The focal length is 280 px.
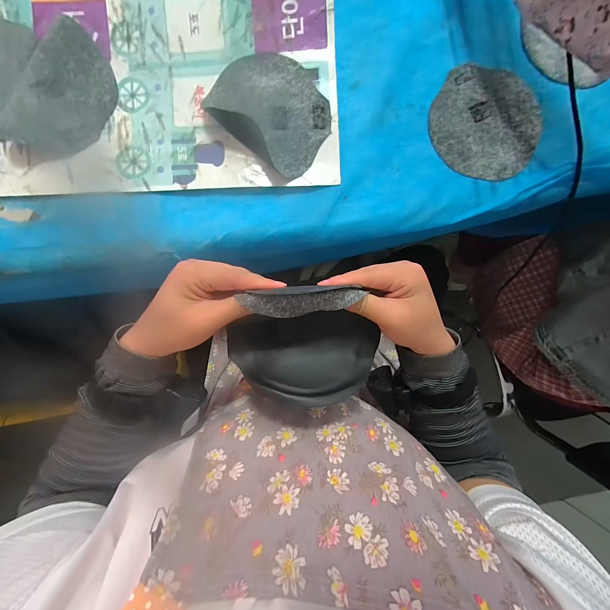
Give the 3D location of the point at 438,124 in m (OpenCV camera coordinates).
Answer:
(0.172, -0.231, 0.358)

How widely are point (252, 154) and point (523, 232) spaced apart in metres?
0.51

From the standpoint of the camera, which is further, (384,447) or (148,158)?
(148,158)

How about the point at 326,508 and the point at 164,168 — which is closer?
the point at 326,508

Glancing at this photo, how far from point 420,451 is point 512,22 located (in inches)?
21.41

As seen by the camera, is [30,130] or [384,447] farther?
[30,130]

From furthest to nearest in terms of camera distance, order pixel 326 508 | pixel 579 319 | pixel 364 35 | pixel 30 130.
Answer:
pixel 579 319
pixel 364 35
pixel 30 130
pixel 326 508

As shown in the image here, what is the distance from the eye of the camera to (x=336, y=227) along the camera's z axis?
1.132 ft

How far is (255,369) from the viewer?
0.26 metres

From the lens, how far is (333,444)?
0.784 ft

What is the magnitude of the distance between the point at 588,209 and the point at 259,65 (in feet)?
1.81

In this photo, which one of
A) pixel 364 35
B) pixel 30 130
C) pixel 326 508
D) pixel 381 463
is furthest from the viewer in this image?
pixel 364 35

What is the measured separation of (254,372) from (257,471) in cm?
8.0

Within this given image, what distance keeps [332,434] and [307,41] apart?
0.44 m

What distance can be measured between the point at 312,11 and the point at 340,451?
0.48 m

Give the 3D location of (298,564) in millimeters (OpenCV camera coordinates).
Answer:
(-4, 158, 170)

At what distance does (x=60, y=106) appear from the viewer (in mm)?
319

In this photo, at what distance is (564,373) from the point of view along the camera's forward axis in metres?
0.50

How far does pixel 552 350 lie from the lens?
48.9 cm

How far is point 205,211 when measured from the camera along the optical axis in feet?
1.11

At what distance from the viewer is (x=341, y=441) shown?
0.24 m

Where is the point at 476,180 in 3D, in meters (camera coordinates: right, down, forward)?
(0.222, -0.161, 0.361)

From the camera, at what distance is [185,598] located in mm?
157
